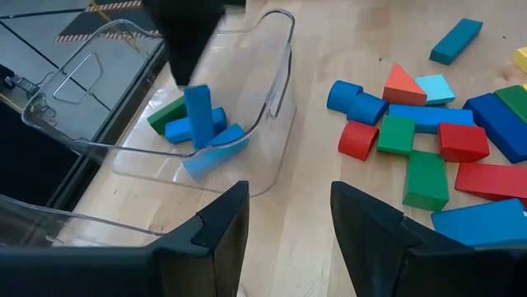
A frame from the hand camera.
Question: If a reach ended at the long green block near (426,184) instead of the short blue block near (344,91), which way must the arm go to fix it, right or left?
Answer: left

Question: If you traced a finger across the picture starting from its right side, would it hit the long green block near (426,184) after the short blue block near (344,91)?
Answer: no

